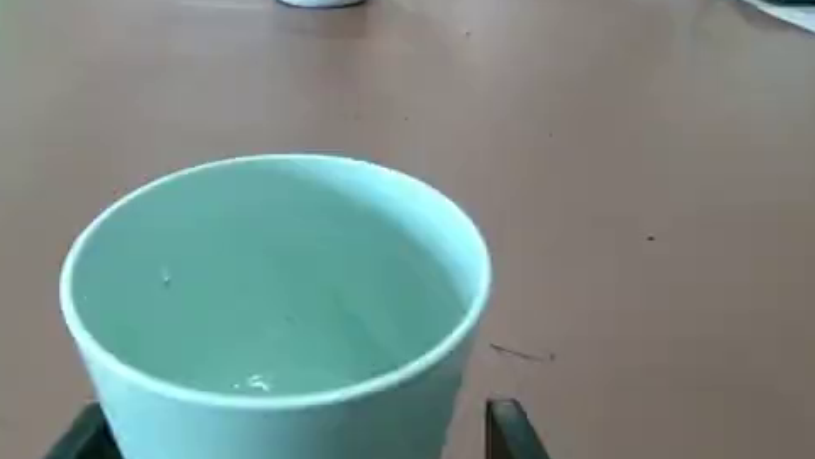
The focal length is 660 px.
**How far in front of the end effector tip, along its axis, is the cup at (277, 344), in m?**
In the gripper's forward direction, the gap from the tips to the cup at (277, 344) measures 0.012 metres.

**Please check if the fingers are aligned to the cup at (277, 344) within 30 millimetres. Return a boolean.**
true

